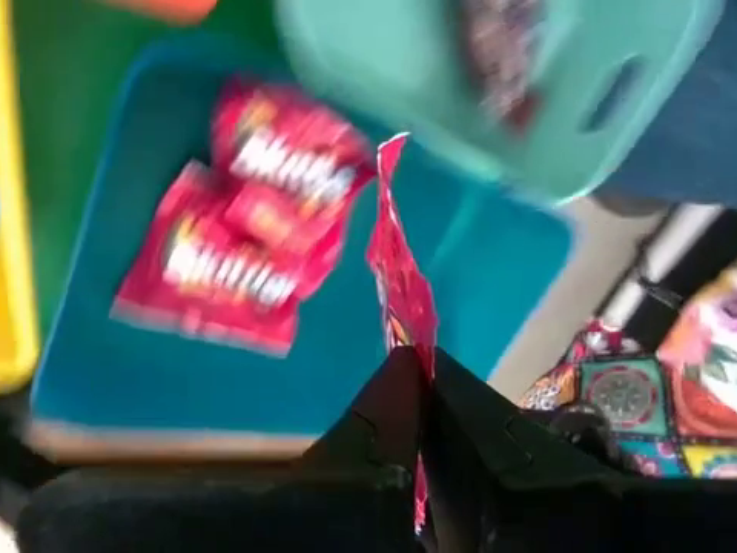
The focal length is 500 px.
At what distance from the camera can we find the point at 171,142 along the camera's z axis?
0.187 m

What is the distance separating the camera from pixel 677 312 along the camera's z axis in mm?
1725

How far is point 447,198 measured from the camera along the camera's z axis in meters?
0.255

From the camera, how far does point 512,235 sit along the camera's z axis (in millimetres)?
230

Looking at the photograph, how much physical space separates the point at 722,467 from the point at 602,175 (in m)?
1.779

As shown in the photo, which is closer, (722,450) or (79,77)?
(79,77)

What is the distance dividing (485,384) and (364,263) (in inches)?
6.87

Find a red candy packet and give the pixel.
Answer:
(396, 263)

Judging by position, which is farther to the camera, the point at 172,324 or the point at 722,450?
the point at 722,450

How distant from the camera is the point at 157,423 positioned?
21.9 cm

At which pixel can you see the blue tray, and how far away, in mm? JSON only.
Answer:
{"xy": [320, 369], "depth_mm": 259}

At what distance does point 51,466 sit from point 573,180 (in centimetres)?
22.7

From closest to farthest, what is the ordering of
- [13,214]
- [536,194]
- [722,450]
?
[13,214], [536,194], [722,450]

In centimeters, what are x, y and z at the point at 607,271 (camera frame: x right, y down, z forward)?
(84.6, -1.9, 177.8)

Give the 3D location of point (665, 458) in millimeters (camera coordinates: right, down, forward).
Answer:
(999, 613, 1678)

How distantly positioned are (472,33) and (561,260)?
0.325 feet

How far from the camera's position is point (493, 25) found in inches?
7.45

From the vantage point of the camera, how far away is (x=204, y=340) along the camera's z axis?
0.226m

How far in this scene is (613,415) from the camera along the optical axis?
184.4cm
